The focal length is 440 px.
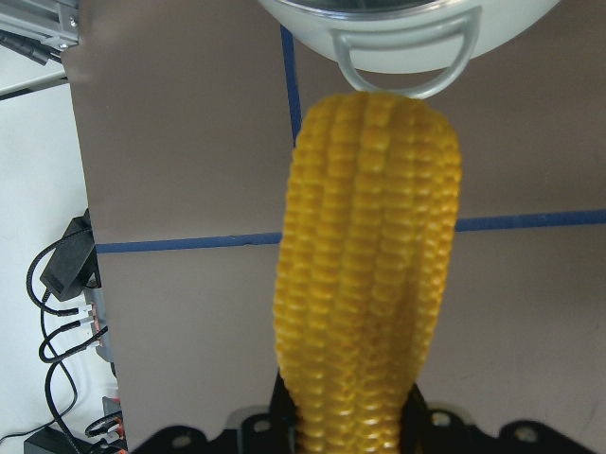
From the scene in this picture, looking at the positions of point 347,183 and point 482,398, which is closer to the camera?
point 347,183

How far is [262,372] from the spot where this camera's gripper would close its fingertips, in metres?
0.269

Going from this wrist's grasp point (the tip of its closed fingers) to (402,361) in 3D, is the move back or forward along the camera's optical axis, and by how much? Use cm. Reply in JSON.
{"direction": "back", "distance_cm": 4.2}

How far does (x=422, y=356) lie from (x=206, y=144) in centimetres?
32.3

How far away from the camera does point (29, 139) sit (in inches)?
22.19

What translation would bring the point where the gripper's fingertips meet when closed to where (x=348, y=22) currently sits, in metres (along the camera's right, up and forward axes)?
(0.009, 0.158, 0.053)

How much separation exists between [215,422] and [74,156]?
1.178 feet

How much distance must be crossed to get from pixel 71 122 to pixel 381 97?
52.7cm

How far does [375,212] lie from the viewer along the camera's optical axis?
112mm

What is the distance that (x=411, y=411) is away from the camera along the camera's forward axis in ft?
0.397

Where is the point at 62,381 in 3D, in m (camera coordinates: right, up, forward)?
(-0.333, -0.213, 0.596)

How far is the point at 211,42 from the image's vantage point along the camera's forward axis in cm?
38.3

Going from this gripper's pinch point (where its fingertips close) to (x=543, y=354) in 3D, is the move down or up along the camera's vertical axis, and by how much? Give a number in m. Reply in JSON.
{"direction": "down", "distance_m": 0.038}

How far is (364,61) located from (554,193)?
6.82 inches

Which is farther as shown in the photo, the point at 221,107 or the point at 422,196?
the point at 221,107

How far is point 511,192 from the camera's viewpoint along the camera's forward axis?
1.052 ft

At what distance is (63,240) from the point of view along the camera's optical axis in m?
0.490

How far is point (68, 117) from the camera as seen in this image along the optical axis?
536 millimetres

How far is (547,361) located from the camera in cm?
32.8

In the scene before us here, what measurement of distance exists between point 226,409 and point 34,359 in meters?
0.360

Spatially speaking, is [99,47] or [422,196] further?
[99,47]

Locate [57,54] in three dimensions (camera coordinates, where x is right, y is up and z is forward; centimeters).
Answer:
(-25.0, 17.2, 43.6)

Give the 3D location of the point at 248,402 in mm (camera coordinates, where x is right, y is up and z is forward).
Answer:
(-57, -170, 422)

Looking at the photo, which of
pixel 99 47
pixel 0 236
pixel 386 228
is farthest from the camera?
pixel 0 236

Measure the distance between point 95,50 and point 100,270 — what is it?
222 millimetres

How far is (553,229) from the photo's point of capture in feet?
1.033

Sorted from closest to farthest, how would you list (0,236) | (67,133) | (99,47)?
(99,47) < (67,133) < (0,236)
